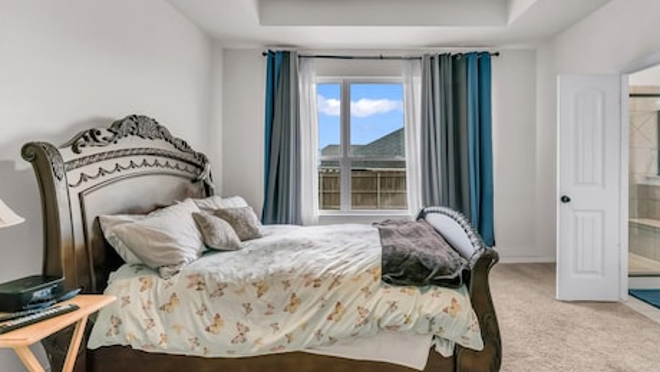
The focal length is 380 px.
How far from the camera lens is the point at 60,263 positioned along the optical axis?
1893mm

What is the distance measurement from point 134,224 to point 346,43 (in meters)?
3.04

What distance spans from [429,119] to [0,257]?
3.74 meters

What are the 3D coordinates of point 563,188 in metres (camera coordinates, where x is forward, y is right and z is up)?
(3.25, 2.09, -0.02)

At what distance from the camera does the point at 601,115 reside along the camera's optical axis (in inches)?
125

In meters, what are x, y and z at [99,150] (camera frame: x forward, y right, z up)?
(2.34, -1.35, 0.22)

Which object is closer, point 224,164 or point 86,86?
point 86,86

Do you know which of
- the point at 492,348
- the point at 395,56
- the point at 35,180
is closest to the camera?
the point at 492,348

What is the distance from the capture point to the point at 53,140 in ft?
7.36

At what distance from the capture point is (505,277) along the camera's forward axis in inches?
152

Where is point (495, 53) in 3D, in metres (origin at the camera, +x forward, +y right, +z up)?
(4.26, 1.94, 1.54)

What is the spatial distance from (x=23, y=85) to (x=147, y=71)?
3.71 ft

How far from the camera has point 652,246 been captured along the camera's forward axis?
12.7 ft

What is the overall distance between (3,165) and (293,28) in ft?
8.71

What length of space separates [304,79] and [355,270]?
2.97 meters

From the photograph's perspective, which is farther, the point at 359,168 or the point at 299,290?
the point at 359,168

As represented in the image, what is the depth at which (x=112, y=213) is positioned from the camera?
2.39 metres

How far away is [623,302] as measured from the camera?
10.4 ft

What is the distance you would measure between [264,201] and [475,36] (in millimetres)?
2929

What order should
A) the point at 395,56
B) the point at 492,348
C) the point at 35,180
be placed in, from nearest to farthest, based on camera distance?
the point at 492,348 → the point at 35,180 → the point at 395,56

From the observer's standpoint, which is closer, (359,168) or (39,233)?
(39,233)

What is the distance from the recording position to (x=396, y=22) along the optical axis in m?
3.68

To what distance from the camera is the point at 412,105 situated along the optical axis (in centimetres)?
435
